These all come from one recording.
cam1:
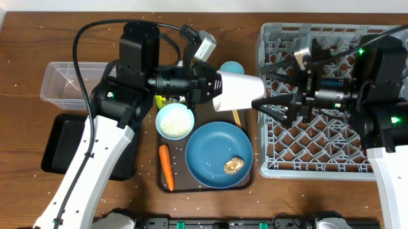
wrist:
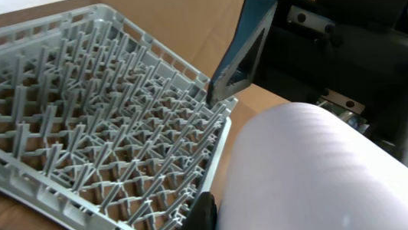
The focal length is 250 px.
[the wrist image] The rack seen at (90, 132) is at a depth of 20 inches.
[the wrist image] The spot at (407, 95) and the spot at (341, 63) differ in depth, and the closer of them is the spot at (407, 95).
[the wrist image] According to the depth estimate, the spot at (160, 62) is 29 inches from the camera.
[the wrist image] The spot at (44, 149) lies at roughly 17 inches from the camera.
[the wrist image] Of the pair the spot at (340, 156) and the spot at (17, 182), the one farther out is the spot at (17, 182).
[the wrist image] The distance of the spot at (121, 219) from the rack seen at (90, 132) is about 7 inches.
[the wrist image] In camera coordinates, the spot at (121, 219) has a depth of 17 inches.
